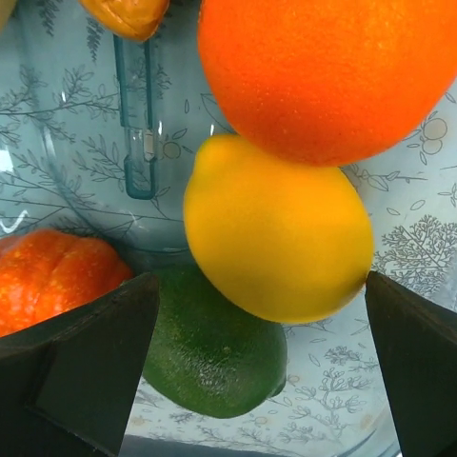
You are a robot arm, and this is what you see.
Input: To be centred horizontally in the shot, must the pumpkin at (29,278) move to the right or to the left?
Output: Right.
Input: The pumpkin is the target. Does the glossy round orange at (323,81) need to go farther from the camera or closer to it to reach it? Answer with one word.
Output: Farther.
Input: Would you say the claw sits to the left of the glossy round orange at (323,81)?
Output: Yes.
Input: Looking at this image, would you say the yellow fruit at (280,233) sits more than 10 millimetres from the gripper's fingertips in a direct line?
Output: Yes.
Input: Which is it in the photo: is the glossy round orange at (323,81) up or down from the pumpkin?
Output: Up.
